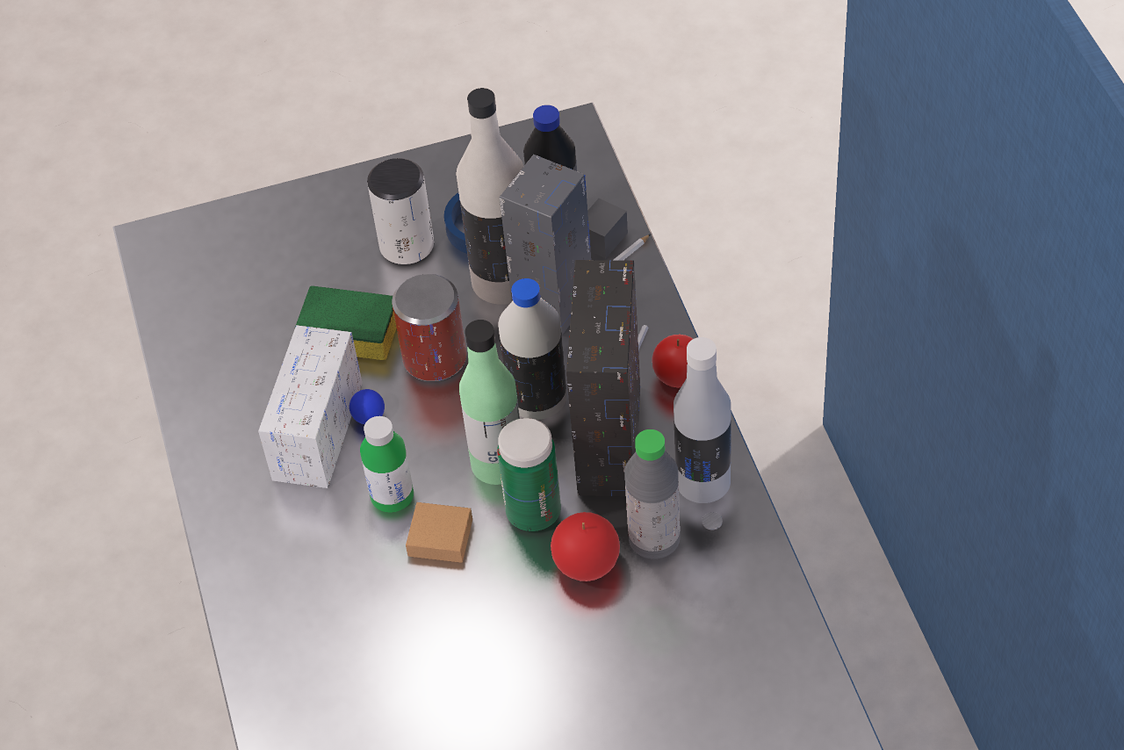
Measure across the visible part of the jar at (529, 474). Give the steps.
Actual size ≈ 6.0 cm
Edges: (500, 478), (557, 471)
Size in pixels = √((557 - 500)² + (478 - 471)²) = 57 px
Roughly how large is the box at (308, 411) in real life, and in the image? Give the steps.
Actual size ≈ 17.7 cm
Edges: (285, 482), (335, 331)
Size in pixels = √((335 - 285)² + (482 - 331)²) = 159 px
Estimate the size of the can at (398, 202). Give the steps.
Actual size ≈ 13.2 cm
Edges: (391, 159), (410, 264)
Size in pixels = √((410 - 391)² + (264 - 159)²) = 107 px
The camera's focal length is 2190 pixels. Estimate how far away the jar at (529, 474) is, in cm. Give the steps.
Depth = focal length × actual size / size in pixels = 2190 × 6.0 / 57 = 230.5 cm
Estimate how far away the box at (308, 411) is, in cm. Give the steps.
Depth = focal length × actual size / size in pixels = 2190 × 17.7 / 159 = 243.8 cm
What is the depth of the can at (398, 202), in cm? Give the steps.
Depth = focal length × actual size / size in pixels = 2190 × 13.2 / 107 = 270.2 cm
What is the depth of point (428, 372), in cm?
248.3
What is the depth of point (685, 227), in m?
3.76
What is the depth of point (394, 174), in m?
2.54
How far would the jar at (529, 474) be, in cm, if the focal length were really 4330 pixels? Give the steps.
Depth = focal length × actual size / size in pixels = 4330 × 6.0 / 57 = 455.8 cm
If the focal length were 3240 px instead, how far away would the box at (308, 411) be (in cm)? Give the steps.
Depth = focal length × actual size / size in pixels = 3240 × 17.7 / 159 = 360.7 cm
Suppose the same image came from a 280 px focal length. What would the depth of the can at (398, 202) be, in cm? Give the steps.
Depth = focal length × actual size / size in pixels = 280 × 13.2 / 107 = 34.5 cm
